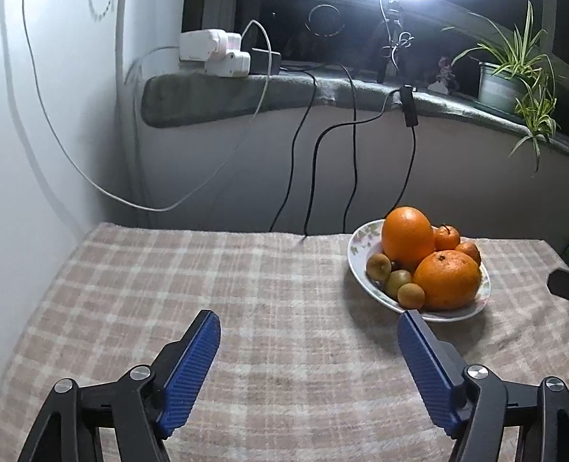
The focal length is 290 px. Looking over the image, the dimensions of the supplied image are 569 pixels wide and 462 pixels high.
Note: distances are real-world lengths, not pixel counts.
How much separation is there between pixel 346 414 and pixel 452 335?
0.145m

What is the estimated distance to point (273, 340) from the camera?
0.251 m

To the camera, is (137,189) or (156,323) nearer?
(156,323)

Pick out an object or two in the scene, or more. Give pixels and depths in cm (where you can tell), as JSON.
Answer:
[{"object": "white wall", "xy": [7, 135]}, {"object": "plate", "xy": [357, 245], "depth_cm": 32.9}]

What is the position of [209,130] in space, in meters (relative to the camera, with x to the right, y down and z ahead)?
(-0.124, -0.163, 0.448)

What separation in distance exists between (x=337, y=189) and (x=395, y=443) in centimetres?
41.6

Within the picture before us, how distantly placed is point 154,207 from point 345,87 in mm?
404

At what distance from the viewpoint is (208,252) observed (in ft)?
1.143

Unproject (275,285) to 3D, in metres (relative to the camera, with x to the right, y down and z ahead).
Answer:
(-0.010, 0.059, 0.309)

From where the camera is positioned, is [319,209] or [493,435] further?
[319,209]

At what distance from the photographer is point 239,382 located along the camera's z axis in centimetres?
21.5

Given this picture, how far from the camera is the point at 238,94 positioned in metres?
0.413

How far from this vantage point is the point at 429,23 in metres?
0.884

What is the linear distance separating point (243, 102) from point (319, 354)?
14.46 inches

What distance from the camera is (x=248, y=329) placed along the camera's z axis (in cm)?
26.1

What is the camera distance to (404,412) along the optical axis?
18.7 cm

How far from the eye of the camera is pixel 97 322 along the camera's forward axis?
0.801 ft

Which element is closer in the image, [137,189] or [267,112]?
[267,112]
